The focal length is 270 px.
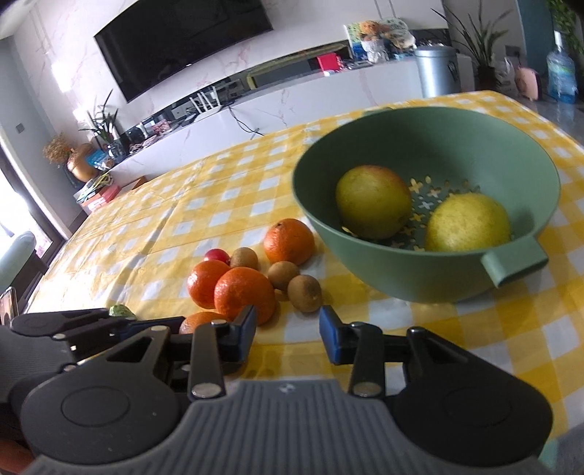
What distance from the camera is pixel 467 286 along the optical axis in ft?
0.388

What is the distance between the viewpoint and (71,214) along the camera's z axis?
2196 mm

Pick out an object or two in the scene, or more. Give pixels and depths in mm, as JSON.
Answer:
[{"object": "green colander bowl", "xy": [402, 278], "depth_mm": 130}, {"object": "brown fruit", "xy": [305, 292], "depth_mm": 192}]

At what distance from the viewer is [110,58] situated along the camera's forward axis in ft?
4.400

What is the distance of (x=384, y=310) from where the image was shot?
18.1cm

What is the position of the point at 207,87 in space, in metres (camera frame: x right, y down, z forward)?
(-0.577, -1.144, 1.674)

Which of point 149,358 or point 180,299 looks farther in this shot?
point 180,299

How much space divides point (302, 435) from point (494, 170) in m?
0.256

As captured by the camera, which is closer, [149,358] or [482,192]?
[149,358]

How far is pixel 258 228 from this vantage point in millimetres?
305

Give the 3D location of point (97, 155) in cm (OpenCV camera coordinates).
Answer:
(-168.2, -80.5, 189.7)

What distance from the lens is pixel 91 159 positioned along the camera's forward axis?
186.3 centimetres

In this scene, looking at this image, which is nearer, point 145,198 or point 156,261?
point 156,261

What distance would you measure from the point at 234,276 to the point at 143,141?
2305 mm

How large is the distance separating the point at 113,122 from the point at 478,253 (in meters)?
2.524

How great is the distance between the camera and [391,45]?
132.1 cm

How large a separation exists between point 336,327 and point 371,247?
4.1 centimetres

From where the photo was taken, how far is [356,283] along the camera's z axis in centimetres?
20.7
